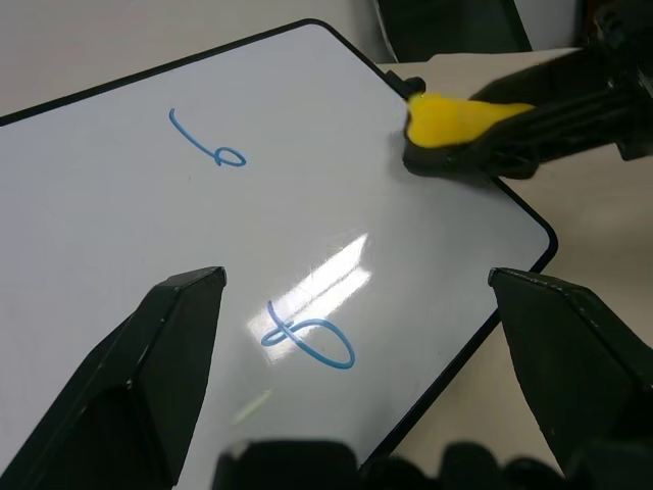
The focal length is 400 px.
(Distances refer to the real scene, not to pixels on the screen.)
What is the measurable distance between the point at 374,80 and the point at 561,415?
22.0 cm

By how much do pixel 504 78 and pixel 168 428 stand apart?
20.5cm

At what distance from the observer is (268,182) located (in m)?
0.20

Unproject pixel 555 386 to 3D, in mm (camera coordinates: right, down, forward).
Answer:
(44, 26, 76)

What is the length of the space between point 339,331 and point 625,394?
11.3 cm

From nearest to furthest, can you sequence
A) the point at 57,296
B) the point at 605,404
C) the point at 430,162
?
the point at 605,404, the point at 57,296, the point at 430,162

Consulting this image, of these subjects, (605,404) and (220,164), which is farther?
(220,164)

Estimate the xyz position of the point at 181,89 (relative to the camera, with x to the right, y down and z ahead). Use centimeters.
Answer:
(-7.8, -8.7, 21.7)

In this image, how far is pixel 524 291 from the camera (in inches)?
3.52

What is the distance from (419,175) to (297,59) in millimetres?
106

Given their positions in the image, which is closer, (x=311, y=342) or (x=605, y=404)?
(x=605, y=404)

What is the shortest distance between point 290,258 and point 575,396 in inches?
4.98

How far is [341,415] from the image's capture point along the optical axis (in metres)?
0.15

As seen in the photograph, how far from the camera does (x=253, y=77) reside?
23.2cm

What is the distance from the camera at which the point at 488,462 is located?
3.15 inches

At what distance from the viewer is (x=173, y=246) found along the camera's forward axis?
0.567 ft

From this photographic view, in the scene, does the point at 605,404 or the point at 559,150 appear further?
the point at 559,150

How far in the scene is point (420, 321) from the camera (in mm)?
173

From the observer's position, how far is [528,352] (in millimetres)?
87

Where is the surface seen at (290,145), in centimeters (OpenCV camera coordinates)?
(-1.9, -5.5, 21.3)

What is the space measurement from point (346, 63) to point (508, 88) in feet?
0.34

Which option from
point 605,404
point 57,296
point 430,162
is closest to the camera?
point 605,404

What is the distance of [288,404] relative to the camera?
0.486 feet
